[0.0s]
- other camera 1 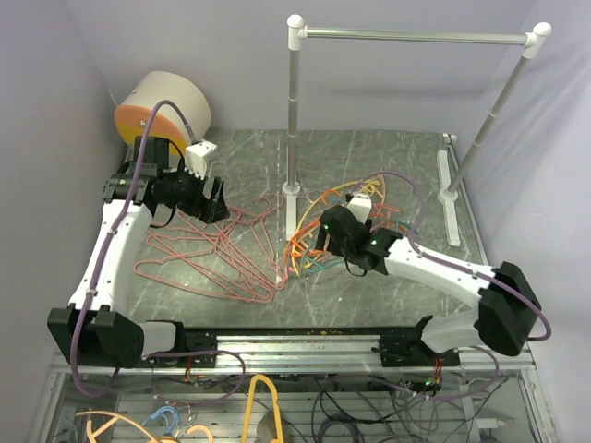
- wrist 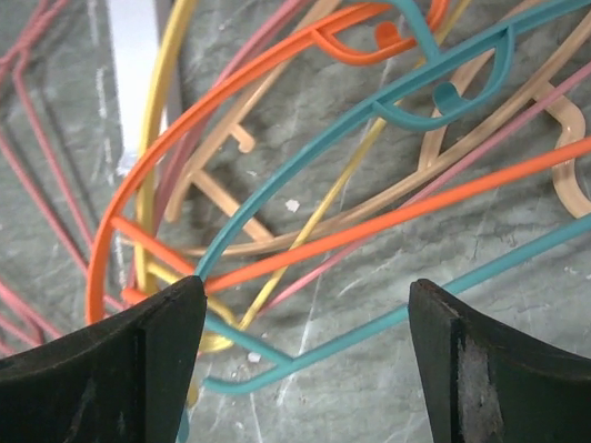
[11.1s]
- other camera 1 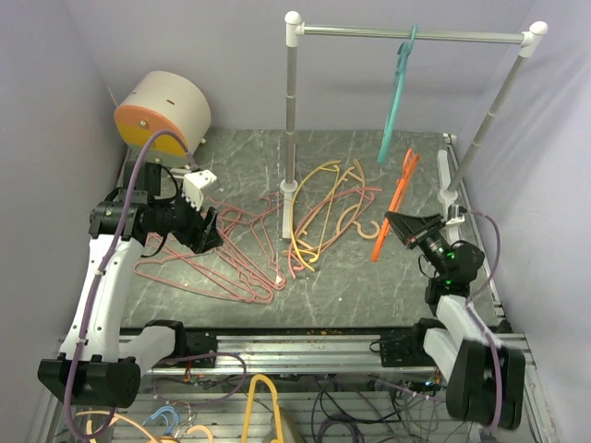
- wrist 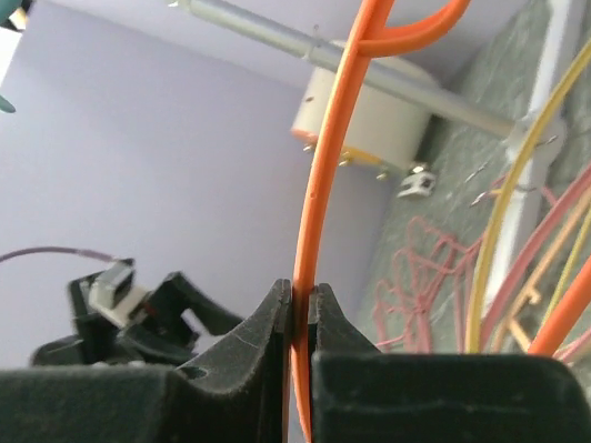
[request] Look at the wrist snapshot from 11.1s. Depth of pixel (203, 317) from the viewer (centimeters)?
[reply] Roughly 59.1 cm.
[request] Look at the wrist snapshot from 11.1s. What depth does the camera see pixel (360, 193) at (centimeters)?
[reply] The camera is 99.8 cm from pixel (360, 193).
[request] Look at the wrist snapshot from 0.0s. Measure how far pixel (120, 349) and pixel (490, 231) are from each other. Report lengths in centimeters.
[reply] Close to 19.2 cm.
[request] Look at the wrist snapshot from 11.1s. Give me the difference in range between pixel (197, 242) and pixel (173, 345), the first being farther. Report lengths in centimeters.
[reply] Something like 38.9 cm.
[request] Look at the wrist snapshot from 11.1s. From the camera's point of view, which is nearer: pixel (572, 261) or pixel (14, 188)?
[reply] The nearer one is pixel (572, 261).
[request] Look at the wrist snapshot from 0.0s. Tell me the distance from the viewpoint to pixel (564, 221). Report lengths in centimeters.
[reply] I'd estimate 21.3 cm.
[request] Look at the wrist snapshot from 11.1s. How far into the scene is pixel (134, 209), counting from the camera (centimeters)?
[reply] The depth is 93.1 cm.
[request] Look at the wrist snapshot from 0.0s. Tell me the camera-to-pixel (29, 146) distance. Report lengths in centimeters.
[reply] Somewhere near 29.7 cm.
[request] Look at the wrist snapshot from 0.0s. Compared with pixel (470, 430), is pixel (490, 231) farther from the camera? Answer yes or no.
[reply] Yes.
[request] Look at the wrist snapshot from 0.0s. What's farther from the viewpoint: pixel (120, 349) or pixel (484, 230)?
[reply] The more distant is pixel (484, 230).
